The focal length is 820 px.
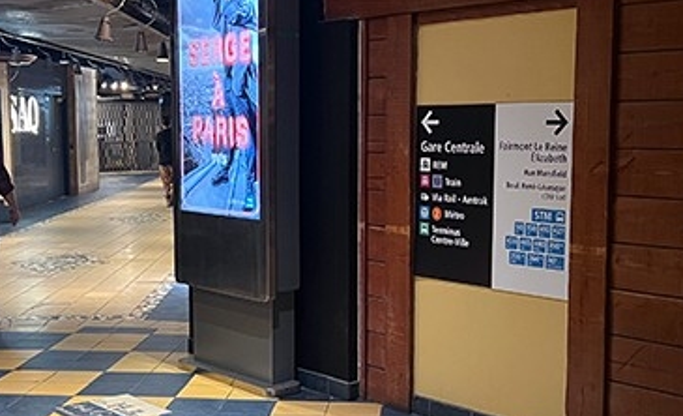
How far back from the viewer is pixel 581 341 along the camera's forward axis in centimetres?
387

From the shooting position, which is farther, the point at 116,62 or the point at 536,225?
the point at 116,62

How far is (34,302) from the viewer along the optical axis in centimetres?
725

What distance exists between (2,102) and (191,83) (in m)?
9.03

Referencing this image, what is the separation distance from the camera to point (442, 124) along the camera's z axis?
14.1 ft

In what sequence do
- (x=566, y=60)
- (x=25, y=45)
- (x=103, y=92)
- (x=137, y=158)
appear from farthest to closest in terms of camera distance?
(x=137, y=158) > (x=103, y=92) > (x=25, y=45) > (x=566, y=60)

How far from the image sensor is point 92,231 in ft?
39.2

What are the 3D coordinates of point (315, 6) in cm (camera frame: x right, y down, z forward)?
(-16, -117, 470)

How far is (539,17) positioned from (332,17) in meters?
1.23

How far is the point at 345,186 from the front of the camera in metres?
4.69

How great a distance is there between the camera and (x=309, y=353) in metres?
4.97

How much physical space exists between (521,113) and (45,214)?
11.7 m

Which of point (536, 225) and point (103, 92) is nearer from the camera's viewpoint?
point (536, 225)

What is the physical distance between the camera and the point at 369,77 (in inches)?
180

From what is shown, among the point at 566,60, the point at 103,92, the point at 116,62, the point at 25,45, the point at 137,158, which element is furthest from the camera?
the point at 137,158

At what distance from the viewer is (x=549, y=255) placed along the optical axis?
3995 mm

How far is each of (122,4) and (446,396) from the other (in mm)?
5413

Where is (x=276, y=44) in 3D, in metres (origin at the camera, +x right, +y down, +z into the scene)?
(-0.37, -0.91, 4.48)

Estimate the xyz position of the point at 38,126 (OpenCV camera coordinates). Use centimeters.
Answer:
(-570, -152, 1494)

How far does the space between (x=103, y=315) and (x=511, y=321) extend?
12.6 ft

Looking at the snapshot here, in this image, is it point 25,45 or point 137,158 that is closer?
point 25,45

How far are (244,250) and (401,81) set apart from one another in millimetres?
1303

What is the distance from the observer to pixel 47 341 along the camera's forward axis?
19.5 feet
